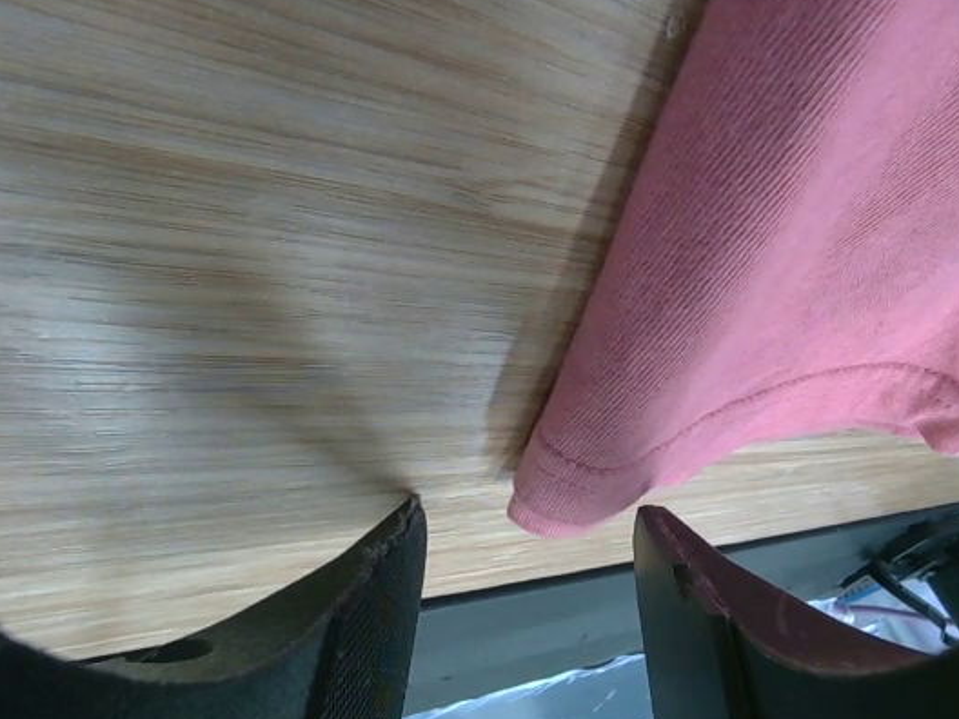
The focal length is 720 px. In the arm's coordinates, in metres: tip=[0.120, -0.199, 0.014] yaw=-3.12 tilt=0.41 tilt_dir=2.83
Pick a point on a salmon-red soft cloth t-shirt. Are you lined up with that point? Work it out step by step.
Salmon-red soft cloth t-shirt: at (870, 233)
Going straight down, the gripper lands at: (532, 514)
Offset right in the picture: about 0.057 m
Offset up in the picture: about 0.059 m
Picture right, in the arm's axes = (cos(yaw), sin(yaw)) = (cos(-3.12), sin(-3.12)) = (-1.000, -0.022)
Picture up, in the arm's axes = (-sin(yaw), cos(yaw)) = (0.022, -1.000)
Move = offset right * picture right + offset up * picture up = 0.057 * (-1.000, -0.022) + 0.059 * (0.022, -1.000) = (-0.056, -0.060) m
Goal = tip + move = (0.120, -0.199) + (-0.056, -0.060) = (0.064, -0.259) m
Length of the move = sqrt((-0.056)^2 + (-0.060)^2) = 0.082 m
Lined up (within 0.02 m)? 0.082 >= 0.02, so no
